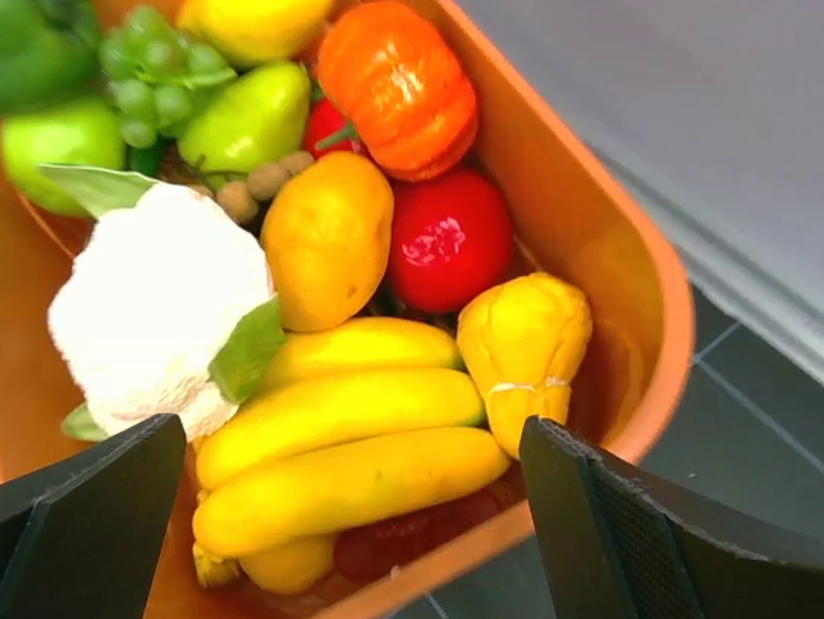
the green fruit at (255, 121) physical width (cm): 4.8
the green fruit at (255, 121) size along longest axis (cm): 8.0
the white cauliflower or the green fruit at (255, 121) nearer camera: white cauliflower
